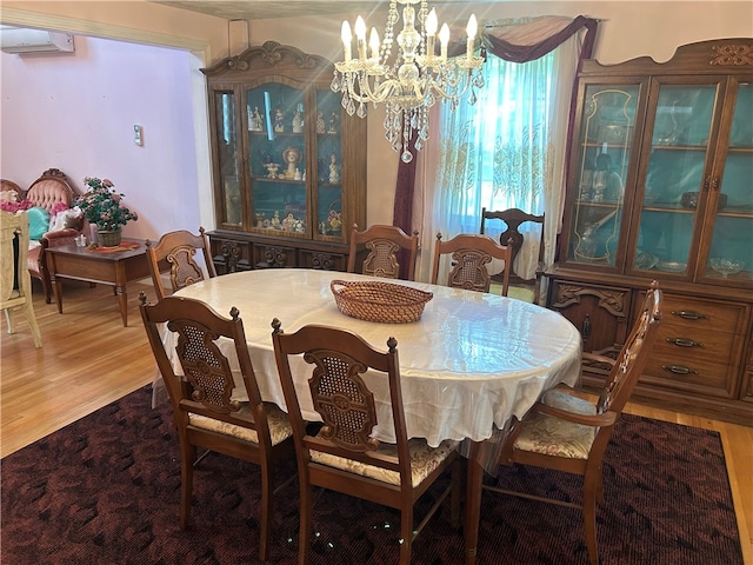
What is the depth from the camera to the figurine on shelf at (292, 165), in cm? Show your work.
Opposite edges: (292, 147), (293, 180)
Real size across the view ≈ 24.7 cm
Apparent size = √((293 − 292)² + (180 − 147)²) = 33 px
Focal length ≈ 560 px
Distance from the camera = focal length × real size / apparent size = 560 × 24.7 / 33 = 419.2 cm
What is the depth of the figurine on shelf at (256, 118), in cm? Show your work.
Opposite edges: (255, 106), (256, 131)
Real size across the view ≈ 18.7 cm
Apparent size = √((256 − 255)² + (131 − 106)²) = 25 px
Distance from the camera = focal length × real size / apparent size = 560 × 18.7 / 25 = 418.9 cm
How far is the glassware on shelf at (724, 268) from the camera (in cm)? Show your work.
Opposite edges: (709, 263), (743, 270)
Real size across the view ≈ 19.2 cm
Apparent size = √((743 − 709)² + (270 − 263)²) = 35 px
Distance from the camera = focal length × real size / apparent size = 560 × 19.2 / 35 = 307.2 cm
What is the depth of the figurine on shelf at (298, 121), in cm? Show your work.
Opposite edges: (298, 110), (298, 133)
Real size across the view ≈ 17.0 cm
Apparent size = 133 − 110 = 23 px
Distance from the camera = focal length × real size / apparent size = 560 × 17.0 / 23 = 413.9 cm
